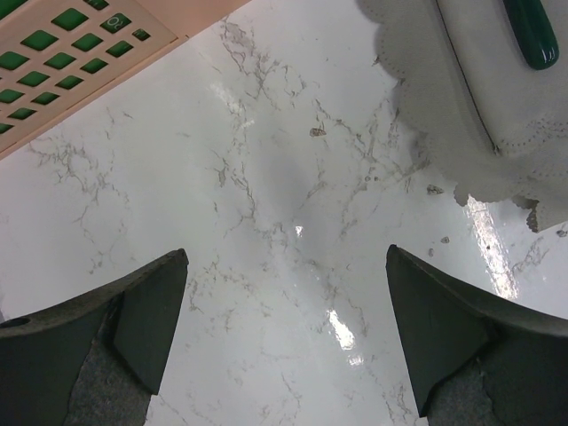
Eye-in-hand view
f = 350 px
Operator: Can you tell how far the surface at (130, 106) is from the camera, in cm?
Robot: Around 24.8 cm.
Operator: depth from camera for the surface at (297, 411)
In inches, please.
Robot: Around 10.0 in.
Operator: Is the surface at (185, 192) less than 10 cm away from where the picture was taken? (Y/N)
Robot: N.
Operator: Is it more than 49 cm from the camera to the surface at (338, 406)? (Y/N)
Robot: N.
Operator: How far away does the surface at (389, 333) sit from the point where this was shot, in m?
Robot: Around 0.239 m.
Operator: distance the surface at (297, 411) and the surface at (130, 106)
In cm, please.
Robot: Around 25.3 cm.
